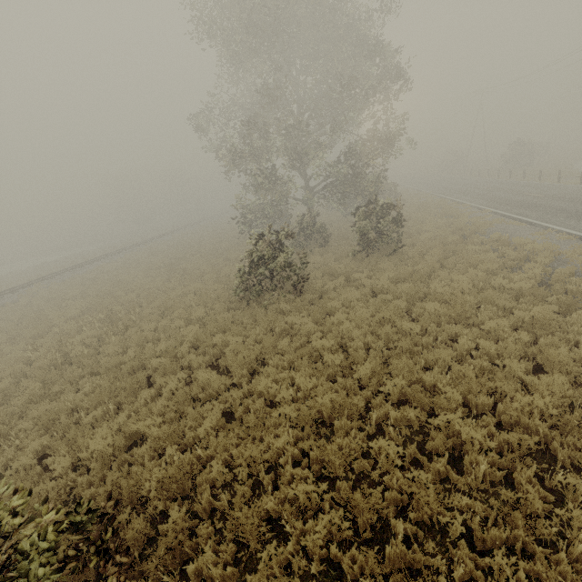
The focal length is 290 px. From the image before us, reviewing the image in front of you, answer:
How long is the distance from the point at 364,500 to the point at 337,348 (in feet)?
14.5

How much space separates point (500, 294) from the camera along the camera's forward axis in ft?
29.3

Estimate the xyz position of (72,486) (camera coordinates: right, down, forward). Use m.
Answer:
(-4.59, 4.10, 6.11)

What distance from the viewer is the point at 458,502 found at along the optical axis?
14.7 ft

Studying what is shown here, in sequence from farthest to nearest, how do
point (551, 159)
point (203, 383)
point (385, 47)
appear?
point (551, 159) > point (385, 47) > point (203, 383)

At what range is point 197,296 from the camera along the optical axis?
14805mm

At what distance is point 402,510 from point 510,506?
155 centimetres

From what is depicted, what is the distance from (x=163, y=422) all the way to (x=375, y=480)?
5.03 meters

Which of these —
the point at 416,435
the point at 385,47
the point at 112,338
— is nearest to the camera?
the point at 416,435

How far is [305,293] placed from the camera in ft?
40.6

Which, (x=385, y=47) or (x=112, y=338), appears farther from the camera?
(x=385, y=47)

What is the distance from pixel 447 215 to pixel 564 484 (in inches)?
803

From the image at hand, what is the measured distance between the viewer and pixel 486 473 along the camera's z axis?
4566 millimetres

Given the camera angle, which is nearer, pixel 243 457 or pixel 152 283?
pixel 243 457

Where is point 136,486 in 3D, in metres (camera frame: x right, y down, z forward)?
(-2.86, 3.63, 5.39)

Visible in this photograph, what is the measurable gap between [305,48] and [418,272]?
751 inches

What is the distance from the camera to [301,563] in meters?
4.05

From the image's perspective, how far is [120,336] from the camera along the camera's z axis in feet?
39.2

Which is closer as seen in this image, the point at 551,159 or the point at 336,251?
the point at 336,251

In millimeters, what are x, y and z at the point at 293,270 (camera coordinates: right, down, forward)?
(93, -836, 11891)

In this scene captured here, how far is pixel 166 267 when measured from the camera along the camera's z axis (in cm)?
2280
